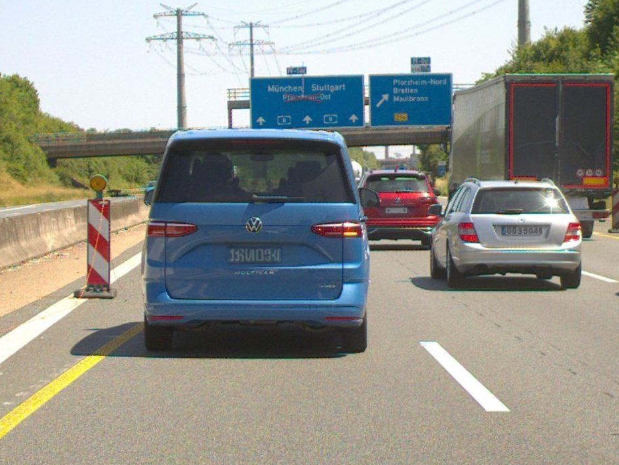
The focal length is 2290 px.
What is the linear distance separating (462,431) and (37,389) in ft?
11.6

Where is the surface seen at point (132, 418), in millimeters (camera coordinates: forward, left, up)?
(14096, 1086, -1132)

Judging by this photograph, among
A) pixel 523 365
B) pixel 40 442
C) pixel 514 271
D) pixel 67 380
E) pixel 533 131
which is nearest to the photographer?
pixel 40 442

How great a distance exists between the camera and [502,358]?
1868 cm

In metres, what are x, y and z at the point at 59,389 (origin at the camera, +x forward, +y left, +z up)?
(15.75, 1.72, -1.07)

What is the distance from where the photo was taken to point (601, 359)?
18.7 meters

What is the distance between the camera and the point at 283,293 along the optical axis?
1839 cm

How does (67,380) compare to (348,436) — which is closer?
(348,436)

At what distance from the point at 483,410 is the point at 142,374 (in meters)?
3.43

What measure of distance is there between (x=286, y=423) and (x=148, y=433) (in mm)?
896

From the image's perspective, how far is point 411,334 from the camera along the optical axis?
839 inches

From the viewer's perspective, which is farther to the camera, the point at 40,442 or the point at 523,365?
the point at 523,365

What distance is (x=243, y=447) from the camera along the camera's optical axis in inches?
502

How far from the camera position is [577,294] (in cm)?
2812

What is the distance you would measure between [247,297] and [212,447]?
5.68 m

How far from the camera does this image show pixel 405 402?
15195mm

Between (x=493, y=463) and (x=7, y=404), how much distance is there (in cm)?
400

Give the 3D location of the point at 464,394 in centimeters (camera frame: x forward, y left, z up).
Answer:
(1559, -105, -109)

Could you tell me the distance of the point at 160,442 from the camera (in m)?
12.8

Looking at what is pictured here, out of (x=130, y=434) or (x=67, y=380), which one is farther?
(x=67, y=380)

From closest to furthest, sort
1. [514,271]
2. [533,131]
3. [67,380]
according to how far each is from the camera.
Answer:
[67,380] < [514,271] < [533,131]

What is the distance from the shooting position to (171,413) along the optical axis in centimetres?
1440

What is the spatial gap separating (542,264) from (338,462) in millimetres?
17683
